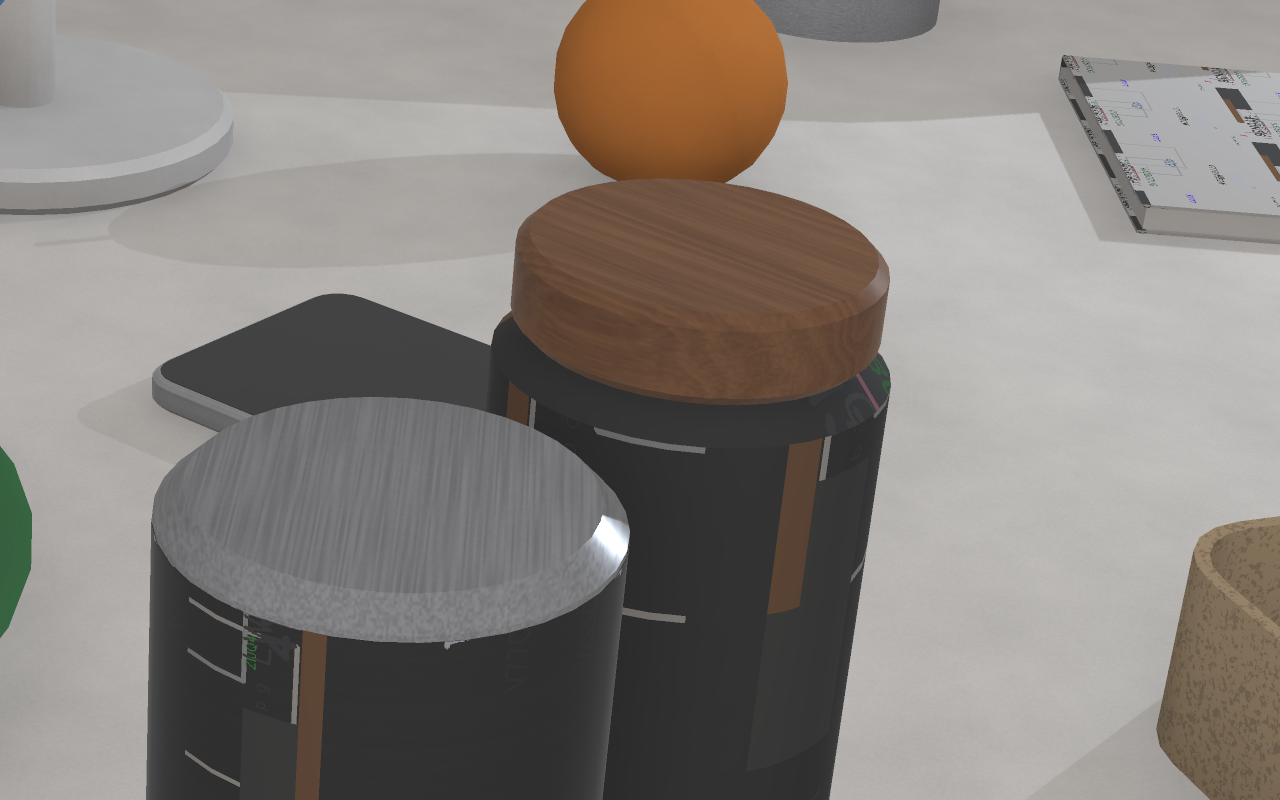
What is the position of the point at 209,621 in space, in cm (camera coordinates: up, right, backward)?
(-2.9, -5.6, -35.1)

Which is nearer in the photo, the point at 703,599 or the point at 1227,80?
the point at 703,599

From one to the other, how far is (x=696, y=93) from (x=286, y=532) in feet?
1.466

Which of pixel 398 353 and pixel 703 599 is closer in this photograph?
pixel 703 599

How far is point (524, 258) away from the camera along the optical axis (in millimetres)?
413

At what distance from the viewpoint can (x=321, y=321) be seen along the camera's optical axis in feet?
2.278

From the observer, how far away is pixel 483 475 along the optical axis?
37.6 centimetres

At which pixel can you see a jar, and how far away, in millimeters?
[712,461], 402 millimeters

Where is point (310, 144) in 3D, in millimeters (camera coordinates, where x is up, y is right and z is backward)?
(80, -103, -834)

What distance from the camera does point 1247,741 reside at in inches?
20.87

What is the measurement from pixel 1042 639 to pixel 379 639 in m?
0.283

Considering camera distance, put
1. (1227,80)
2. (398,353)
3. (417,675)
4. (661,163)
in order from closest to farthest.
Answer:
(417,675)
(398,353)
(661,163)
(1227,80)

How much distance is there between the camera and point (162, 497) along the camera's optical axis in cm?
36.7

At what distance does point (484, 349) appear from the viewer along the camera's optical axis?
688 millimetres

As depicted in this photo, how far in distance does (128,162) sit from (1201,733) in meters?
0.370

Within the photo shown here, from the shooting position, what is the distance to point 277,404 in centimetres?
64.8

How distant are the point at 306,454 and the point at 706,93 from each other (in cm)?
42.6

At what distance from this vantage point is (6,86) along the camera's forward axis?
79.6 centimetres
